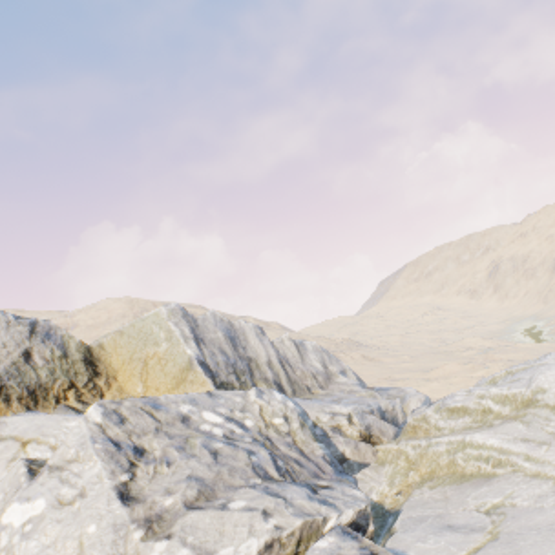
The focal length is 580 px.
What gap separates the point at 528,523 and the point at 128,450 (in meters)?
6.58

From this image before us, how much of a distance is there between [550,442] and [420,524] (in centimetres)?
304

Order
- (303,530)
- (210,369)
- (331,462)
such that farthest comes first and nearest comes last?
(210,369) → (331,462) → (303,530)

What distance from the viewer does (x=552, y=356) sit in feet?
48.1

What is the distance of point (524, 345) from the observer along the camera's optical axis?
64.6 m

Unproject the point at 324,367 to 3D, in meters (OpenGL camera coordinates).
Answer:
(2.39, -4.51, -28.16)

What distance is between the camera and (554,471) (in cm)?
967

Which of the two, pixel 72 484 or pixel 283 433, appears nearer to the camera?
pixel 72 484

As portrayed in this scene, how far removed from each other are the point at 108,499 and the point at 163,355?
11.3 metres

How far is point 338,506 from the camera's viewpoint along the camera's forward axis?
30.4 feet

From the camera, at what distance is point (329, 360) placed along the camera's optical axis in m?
29.6

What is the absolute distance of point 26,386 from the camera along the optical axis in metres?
18.1

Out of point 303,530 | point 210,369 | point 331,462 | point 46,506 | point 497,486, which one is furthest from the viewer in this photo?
point 210,369

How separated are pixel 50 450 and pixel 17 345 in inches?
220

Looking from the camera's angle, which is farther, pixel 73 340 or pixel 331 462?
pixel 73 340

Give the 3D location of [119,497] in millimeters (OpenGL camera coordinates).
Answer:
(-2171, -3182, -8632)

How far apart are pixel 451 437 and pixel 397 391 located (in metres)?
11.2

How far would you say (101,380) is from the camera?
2001 centimetres

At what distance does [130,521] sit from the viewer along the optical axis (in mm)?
8133

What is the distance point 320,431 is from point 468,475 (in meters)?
5.19

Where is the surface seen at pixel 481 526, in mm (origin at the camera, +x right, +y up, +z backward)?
(3447, -4258, -9130)

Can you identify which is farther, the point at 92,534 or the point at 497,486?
the point at 497,486

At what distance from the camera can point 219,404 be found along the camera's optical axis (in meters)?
13.8
